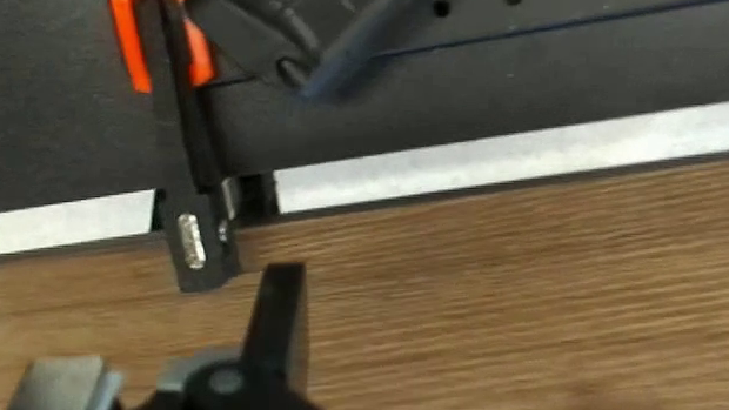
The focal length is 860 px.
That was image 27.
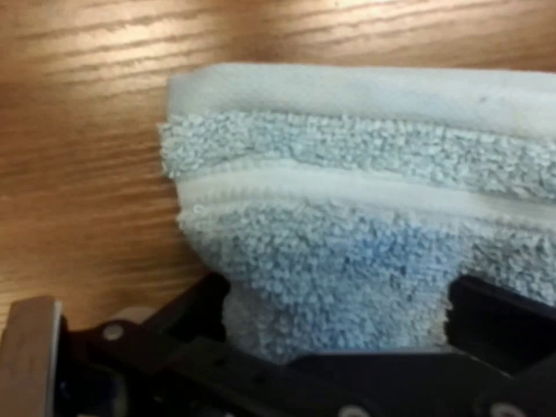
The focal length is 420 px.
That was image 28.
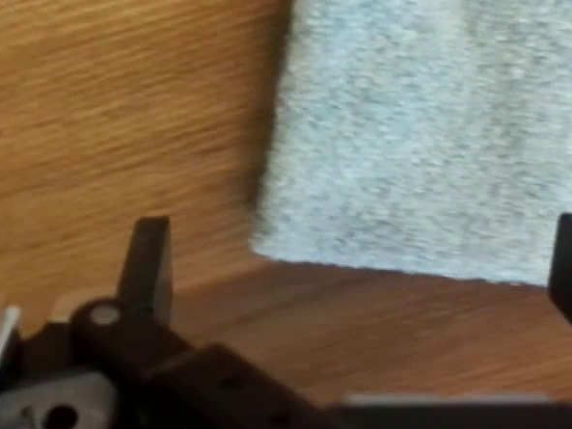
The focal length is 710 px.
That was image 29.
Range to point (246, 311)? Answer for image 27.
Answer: 33.9 cm
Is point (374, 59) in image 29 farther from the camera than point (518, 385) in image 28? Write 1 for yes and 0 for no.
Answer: 1
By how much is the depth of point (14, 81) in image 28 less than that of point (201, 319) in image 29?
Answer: 12.4 cm
